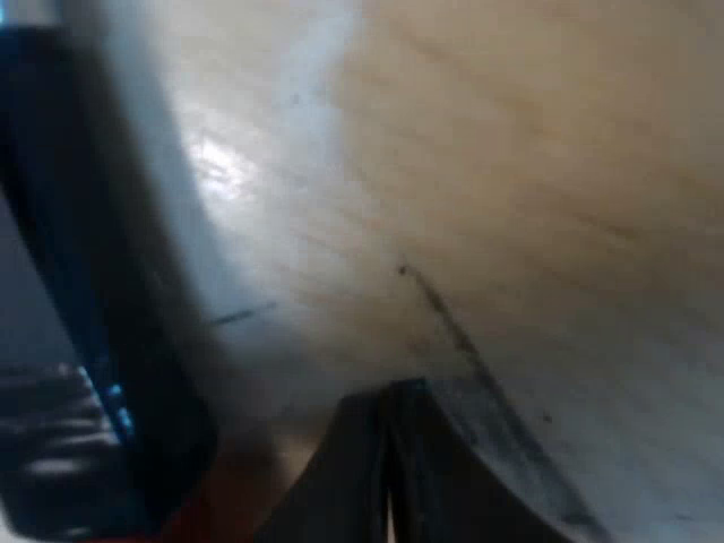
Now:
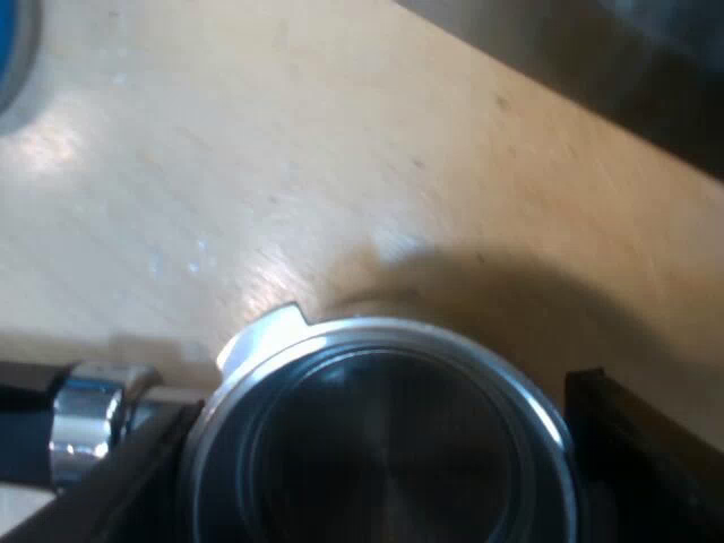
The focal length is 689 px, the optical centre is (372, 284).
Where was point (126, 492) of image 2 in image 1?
on the gripper
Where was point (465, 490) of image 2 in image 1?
out of view
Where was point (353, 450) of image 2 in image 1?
out of view
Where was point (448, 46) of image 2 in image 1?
out of view
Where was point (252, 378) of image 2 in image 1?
out of view
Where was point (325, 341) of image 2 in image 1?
out of view
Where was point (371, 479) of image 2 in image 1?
out of view
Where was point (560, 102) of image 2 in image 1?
out of view
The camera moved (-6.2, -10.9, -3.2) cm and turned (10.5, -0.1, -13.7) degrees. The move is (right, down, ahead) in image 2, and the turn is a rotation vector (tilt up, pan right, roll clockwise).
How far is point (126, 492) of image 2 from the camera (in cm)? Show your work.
In image 1: it moves with the camera, so can't triangulate
Depth by eye ≈ 8.0 cm
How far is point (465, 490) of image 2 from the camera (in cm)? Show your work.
In image 1: out of view, so can't triangulate
Depth by eye ≈ 12.1 cm
